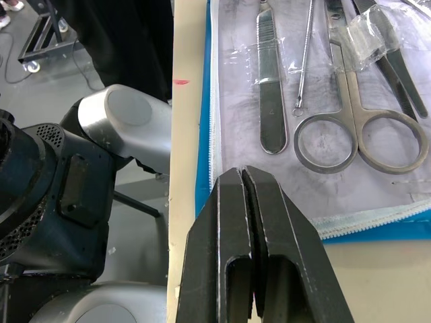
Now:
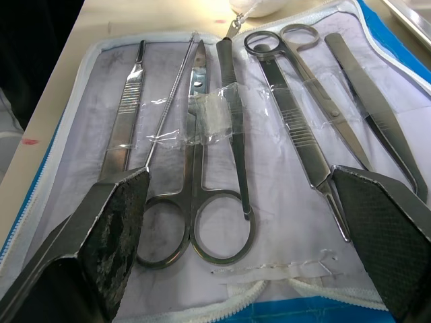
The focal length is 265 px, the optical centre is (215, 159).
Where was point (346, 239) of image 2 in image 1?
out of view
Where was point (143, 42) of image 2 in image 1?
out of view
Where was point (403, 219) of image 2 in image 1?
on the gripper
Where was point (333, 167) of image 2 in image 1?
out of view
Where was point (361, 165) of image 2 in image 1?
out of view
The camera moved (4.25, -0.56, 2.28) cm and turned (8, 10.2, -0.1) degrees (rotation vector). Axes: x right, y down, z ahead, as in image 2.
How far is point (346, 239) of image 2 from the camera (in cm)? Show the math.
Match in image 1: out of view, so can't triangulate
Depth ≈ 8.4 cm
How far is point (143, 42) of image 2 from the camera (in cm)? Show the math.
Match in image 1: out of view, so can't triangulate
Depth ≈ 15.4 cm
